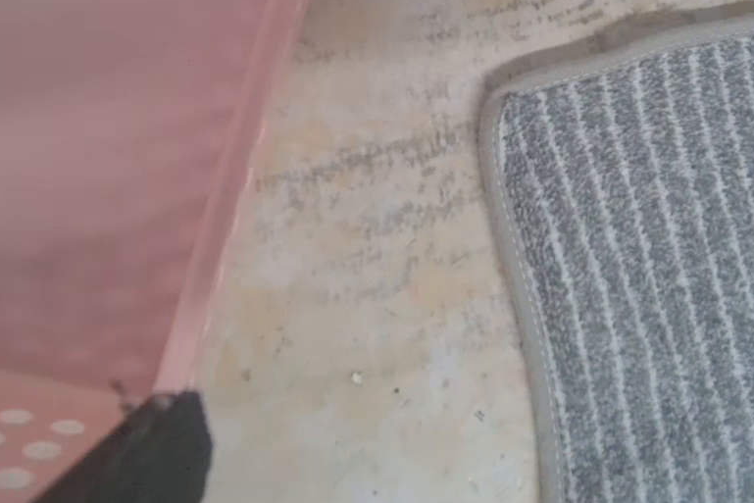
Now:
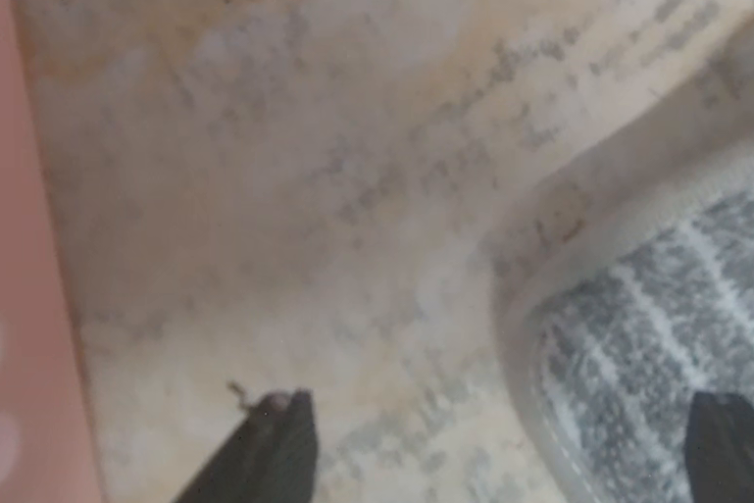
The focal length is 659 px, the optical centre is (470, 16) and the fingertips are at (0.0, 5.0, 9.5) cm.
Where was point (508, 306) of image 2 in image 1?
[487, 98]
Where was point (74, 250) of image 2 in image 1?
[308, 9]
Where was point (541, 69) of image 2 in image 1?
[529, 10]
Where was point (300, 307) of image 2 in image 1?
[395, 72]
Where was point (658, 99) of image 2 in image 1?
[571, 40]
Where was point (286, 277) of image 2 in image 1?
[394, 56]
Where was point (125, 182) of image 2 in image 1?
out of view
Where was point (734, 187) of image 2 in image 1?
[594, 73]
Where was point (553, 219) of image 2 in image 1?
[515, 69]
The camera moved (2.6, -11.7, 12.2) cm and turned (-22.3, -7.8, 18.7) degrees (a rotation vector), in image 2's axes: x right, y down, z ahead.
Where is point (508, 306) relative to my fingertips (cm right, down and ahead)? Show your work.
Match in image 1: (487, 98)
Lens distortion: small
With the camera's turn undone = (487, 98) rotated by (22.3, 7.8, -18.7) degrees = (562, -185)
Parallax in y = -185 - 306 = -491 px
Pixels from centre = -185 - 16 = -201 px
Depth = (focal length * move down - pixels from centre * move ahead) / parallax = (659 * (-11.7) - (-201) * 12.2) / (-491) = (-7710.3 - (-2452.2)) / (-491) = -5258.1 / (-491) = 10.7 cm
Right of the camera ~ 0.6 cm
Down from the camera ~ 4.4 cm
From the fingertips = (right, down, depth) - fingertips = (0.6, 4.4, 10.7) - (0.0, 5.0, 9.5) = (0.6, -0.6, 1.2) cm
Would closing now pinch that exact spot? maybe
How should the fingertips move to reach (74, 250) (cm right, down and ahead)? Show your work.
Match in image 1: (308, 9)
Lens distortion: small
With the camera's turn undone = (308, 9) rotated by (22.3, 7.8, -18.7) degrees = (356, -212)
Parallax in y = -212 - 250 = -462 px
Pixels from centre = -212 - 16 = -228 px
Depth = (focal length * move down - pixels from centre * move ahead) / parallax = (659 * (-11.7) - (-228) * 12.2) / (-462) = (-7710.3 - (-2781.6)) / (-462) = -4928.7 / (-462) = 10.7 cm
Right of the camera ~ -6.5 cm
Down from the camera ~ 3.6 cm
From the fingertips = (right, down, depth) - fingertips = (-6.5, 3.6, 10.7) - (0.0, 5.0, 9.5) = (-6.5, -1.4, 1.2) cm
Would closing now pinch that exact spot? no
